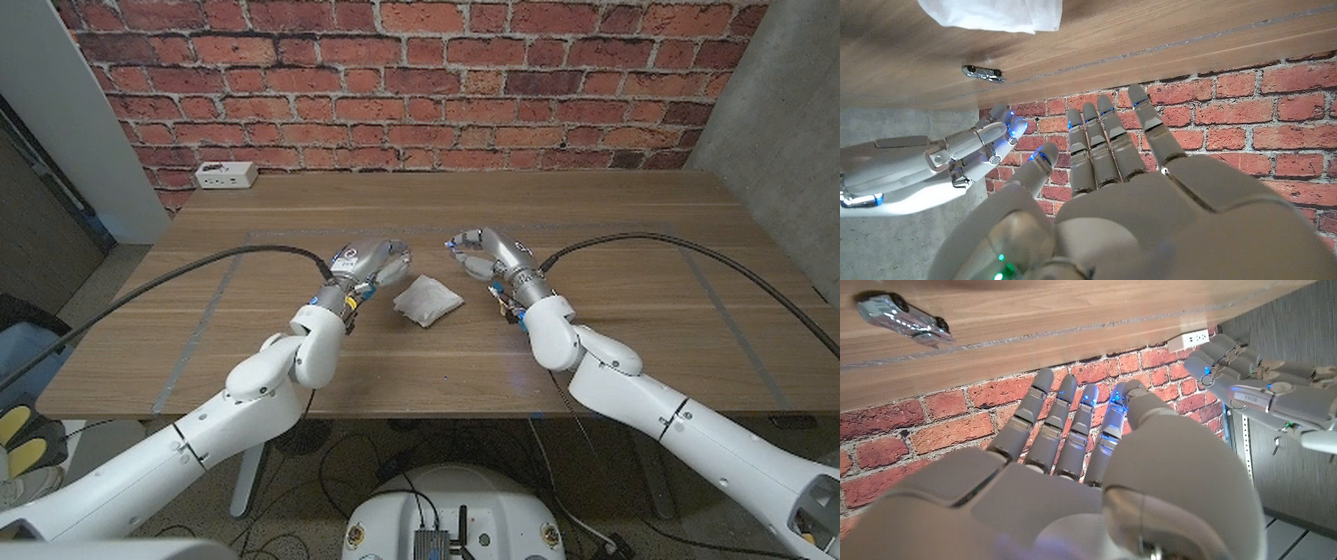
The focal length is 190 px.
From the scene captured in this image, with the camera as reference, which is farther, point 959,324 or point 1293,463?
point 1293,463

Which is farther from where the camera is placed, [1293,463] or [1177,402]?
[1293,463]

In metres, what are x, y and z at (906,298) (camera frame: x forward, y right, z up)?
(0.152, -0.144, 0.089)

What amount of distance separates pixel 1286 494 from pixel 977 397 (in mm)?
2429

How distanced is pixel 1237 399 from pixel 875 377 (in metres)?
0.47

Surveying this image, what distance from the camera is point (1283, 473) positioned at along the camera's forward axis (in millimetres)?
1663

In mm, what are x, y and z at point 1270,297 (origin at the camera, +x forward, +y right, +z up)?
(566, 504, 312)

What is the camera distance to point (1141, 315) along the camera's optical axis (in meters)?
0.37

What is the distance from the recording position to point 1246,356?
19.2 cm

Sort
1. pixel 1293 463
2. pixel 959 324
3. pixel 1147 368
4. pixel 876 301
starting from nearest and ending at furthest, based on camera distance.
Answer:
pixel 876 301
pixel 959 324
pixel 1147 368
pixel 1293 463

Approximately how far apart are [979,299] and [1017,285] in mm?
38

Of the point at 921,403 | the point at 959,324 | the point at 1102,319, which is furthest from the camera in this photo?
the point at 921,403

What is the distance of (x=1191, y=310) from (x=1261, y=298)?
260mm

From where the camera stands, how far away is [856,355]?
20.6 cm

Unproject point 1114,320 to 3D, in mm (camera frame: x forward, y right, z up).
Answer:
(354, 46, 164)

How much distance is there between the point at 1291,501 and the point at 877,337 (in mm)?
2570

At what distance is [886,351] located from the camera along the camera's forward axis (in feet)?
0.72

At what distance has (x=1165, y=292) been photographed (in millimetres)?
300

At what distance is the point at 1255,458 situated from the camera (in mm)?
1819

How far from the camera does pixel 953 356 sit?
29.3 centimetres

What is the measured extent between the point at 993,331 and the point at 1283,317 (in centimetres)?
196.1

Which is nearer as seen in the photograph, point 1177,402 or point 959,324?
point 959,324

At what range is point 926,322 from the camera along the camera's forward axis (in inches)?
6.68
